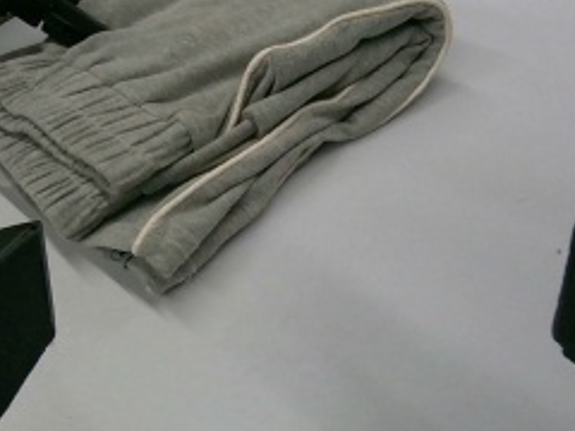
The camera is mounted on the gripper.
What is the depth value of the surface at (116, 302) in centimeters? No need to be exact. 21
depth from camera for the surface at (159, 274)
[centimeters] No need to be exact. 19
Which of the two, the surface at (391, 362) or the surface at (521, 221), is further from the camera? surface at (521, 221)
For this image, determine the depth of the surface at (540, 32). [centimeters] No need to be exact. 27
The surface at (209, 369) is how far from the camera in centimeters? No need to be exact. 18
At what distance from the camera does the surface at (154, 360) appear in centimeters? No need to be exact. 19
